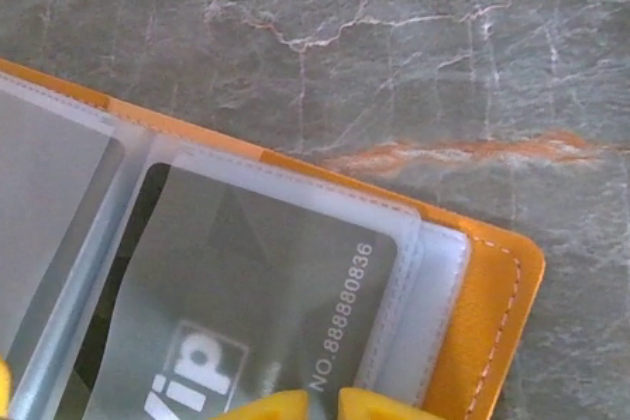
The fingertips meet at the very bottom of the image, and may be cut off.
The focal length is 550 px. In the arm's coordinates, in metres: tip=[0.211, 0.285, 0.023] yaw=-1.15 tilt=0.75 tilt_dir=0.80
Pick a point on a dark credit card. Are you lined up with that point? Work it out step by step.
Dark credit card: pixel (241, 278)
Going straight down, the gripper lands at: (329, 415)
Gap right in the picture ≈ -0.017 m
Gap up in the picture ≈ 0.024 m
Picture right, in the arm's axes = (cos(yaw), sin(yaw)) = (cos(-1.15), sin(-1.15)) = (0.408, -0.913)
Picture up, in the arm's axes = (-sin(yaw), cos(yaw)) = (0.913, 0.408)
Move = gap right × picture right + gap up × picture up = -0.017 × (0.408, -0.913) + 0.024 × (0.913, 0.408) = (0.015, 0.025) m
Target = tip + move = (0.211, 0.285) + (0.015, 0.025) = (0.226, 0.310) m
Length of the move = √(0.015² + 0.025²) = 0.029 m
Lined up (within 0.02 m)? 0.029 ≥ 0.02, so no
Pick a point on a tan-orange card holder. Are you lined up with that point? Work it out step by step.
Tan-orange card holder: pixel (496, 299)
Going straight down, the gripper lands at: (329, 415)
Gap right in the picture ≈ 0.029 m
Gap up in the picture ≈ 0.020 m
Picture right, in the arm's axes = (cos(yaw), sin(yaw)) = (cos(-1.15), sin(-1.15)) = (0.408, -0.913)
Picture up, in the arm's axes = (-sin(yaw), cos(yaw)) = (0.913, 0.408)
Move = gap right × picture right + gap up × picture up = 0.029 × (0.408, -0.913) + 0.020 × (0.913, 0.408) = (0.030, -0.018) m
Target = tip + move = (0.211, 0.285) + (0.030, -0.018) = (0.241, 0.267) m
Length of the move = √(0.030² + (-0.018)²) = 0.035 m
Lined up (within 0.02 m)? 0.035 ≥ 0.02, so no
